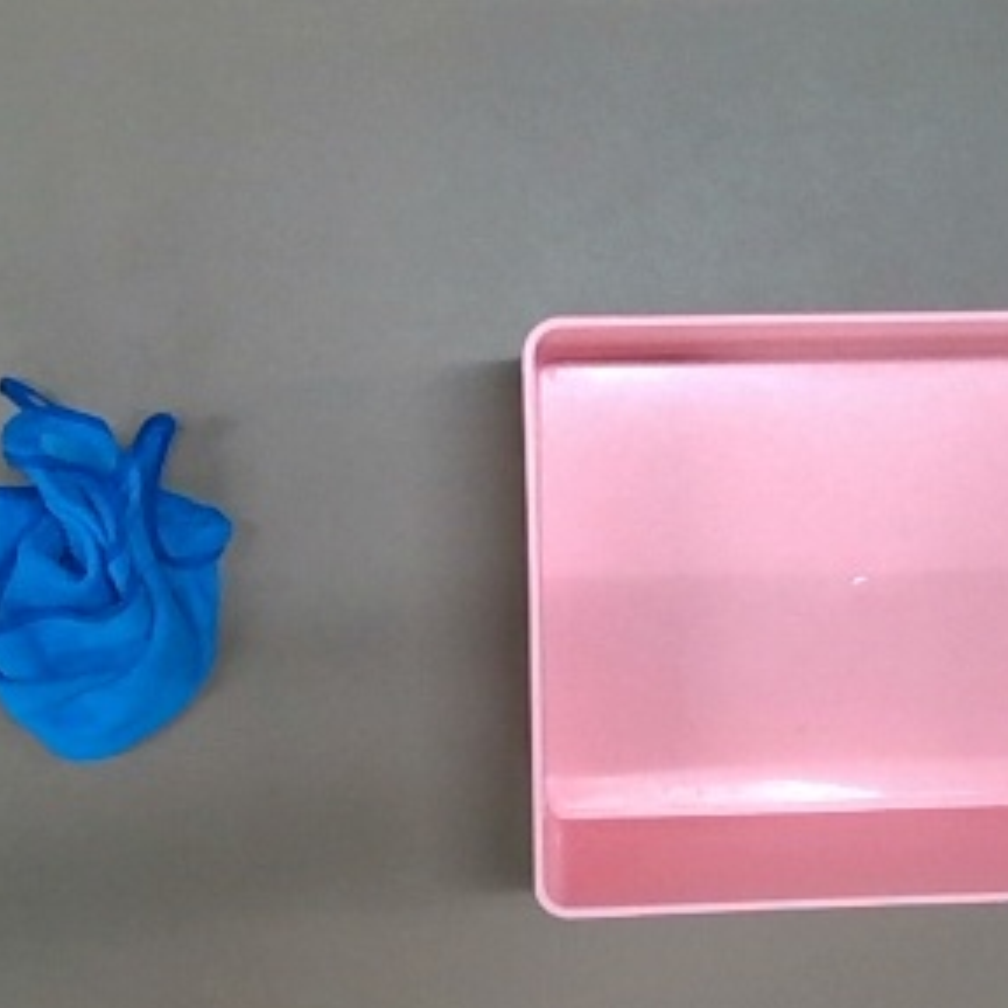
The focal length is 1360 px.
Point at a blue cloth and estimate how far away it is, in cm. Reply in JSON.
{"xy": [92, 596], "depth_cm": 59.5}
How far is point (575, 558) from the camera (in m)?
0.63
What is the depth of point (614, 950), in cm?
66.5
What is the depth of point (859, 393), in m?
0.62
